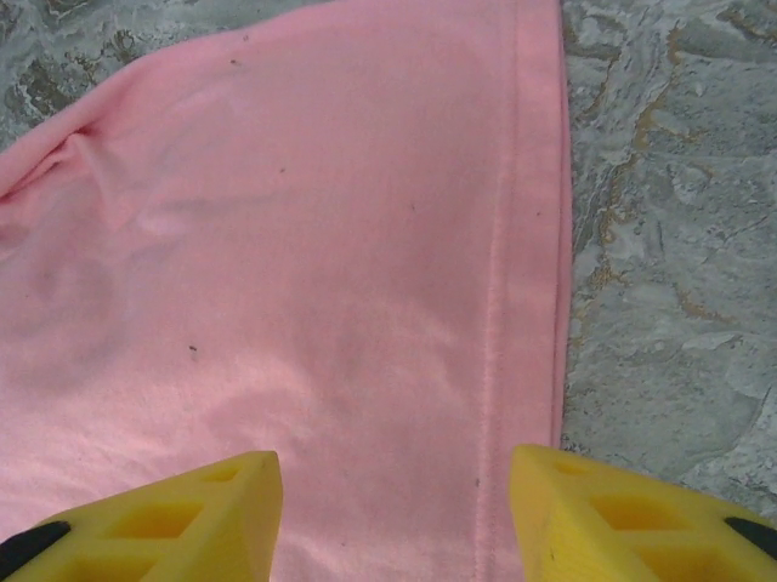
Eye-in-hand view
To line the gripper up with the pink cloth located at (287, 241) in its own frame, it must move 4 mm up.
Only counting the approach direction, the pink cloth is forward of the fingertip plane by 125 mm.
The sideways correction needed to align the end effector with the pink cloth is 45 mm to the left.
